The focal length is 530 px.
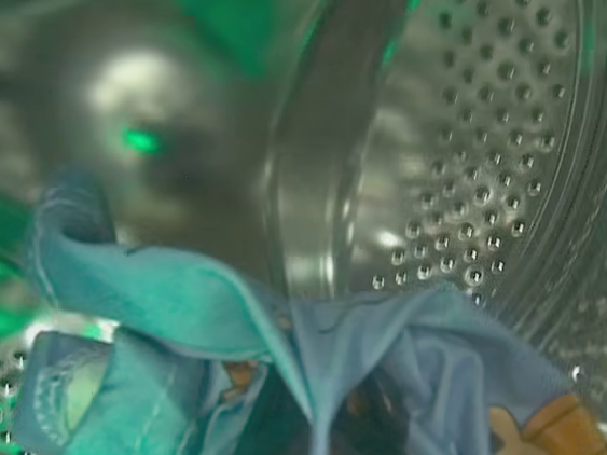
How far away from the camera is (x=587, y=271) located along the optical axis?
0.27 meters

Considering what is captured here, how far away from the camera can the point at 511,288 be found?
29.0 cm

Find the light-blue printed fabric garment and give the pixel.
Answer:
[183,298]

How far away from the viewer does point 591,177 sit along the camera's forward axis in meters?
0.26

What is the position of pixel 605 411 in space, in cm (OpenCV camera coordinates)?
(15.0, 9.2, 25.0)

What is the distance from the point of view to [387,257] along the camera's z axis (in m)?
0.29

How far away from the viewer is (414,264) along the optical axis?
287 millimetres

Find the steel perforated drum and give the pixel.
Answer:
(486, 94)

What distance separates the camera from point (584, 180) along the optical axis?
0.870ft

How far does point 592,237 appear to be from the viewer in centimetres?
26.8

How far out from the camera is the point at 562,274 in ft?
0.92
